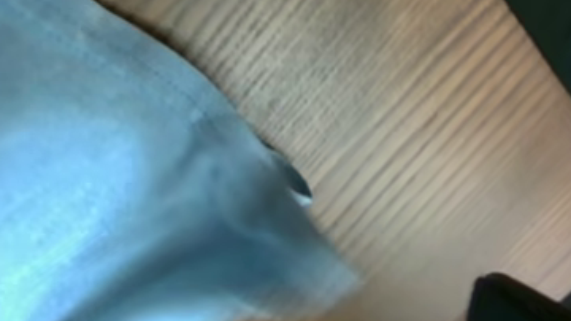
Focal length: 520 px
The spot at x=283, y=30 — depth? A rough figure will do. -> 174 millimetres.
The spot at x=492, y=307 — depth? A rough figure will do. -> 94 millimetres.
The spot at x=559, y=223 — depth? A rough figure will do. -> 330 millimetres.
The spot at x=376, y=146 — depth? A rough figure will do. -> 226 millimetres.
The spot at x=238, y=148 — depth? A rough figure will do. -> 196 millimetres.
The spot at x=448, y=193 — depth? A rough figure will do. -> 266 millimetres.
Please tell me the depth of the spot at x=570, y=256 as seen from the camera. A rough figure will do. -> 360 millimetres.
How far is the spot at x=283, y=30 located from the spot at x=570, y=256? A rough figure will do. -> 282 millimetres.
